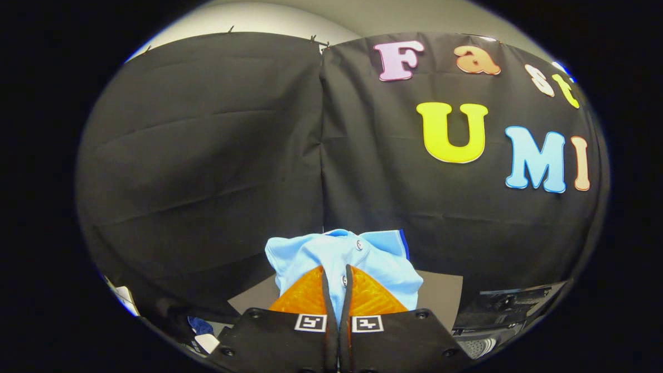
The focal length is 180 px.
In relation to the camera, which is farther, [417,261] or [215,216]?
[417,261]

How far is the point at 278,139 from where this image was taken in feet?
2.451

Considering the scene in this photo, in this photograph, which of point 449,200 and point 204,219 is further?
point 449,200

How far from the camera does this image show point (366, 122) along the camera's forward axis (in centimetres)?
77.8

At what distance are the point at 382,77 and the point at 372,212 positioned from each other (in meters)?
0.765

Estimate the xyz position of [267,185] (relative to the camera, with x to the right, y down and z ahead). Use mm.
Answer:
(-270, -5, 737)

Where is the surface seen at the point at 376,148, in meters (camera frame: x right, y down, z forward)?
(0.197, -0.199, 0.784)

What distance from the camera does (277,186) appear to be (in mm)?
766

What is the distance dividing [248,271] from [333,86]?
3.639 ft

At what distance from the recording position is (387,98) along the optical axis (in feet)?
2.375

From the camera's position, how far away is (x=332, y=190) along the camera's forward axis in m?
0.895

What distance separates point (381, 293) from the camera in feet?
0.290

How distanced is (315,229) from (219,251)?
492mm

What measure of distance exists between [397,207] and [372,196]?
0.423 feet

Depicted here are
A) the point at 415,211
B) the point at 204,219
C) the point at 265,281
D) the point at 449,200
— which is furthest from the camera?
the point at 415,211

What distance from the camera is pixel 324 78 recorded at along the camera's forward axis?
810 millimetres

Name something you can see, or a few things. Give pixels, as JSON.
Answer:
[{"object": "light blue buttoned shirt", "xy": [344, 256]}]

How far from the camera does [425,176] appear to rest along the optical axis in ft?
2.328
